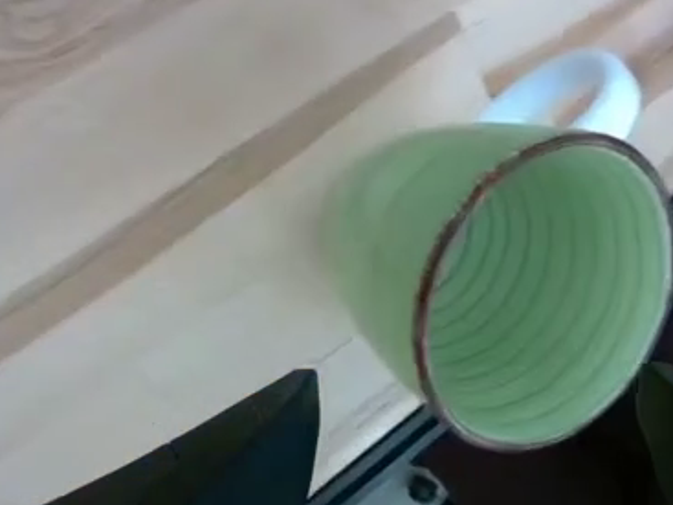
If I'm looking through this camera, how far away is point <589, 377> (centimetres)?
17.2 cm.
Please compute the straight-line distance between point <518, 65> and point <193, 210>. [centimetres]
14.6 cm.
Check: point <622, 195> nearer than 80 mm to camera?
No.
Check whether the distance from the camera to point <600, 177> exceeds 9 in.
No.
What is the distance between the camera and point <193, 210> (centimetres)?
21.7 cm.
